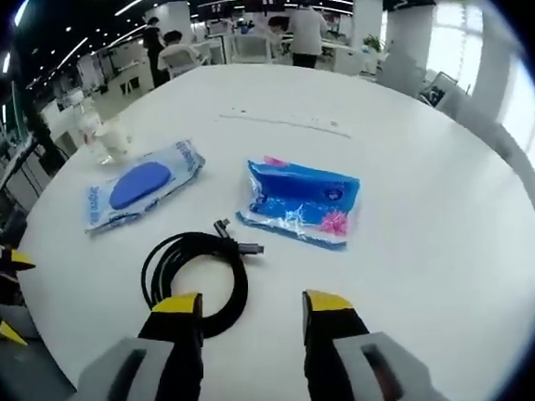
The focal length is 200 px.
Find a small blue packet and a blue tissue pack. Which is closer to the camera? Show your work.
Small blue packet: at (300, 202), depth: about 22.6 cm
Blue tissue pack: at (119, 200), depth: about 25.1 cm
Compare the depths: 22.6 < 25.1
Answer: small blue packet
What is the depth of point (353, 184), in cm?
19.1
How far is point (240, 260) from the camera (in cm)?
18.9
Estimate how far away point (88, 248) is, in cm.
21.7
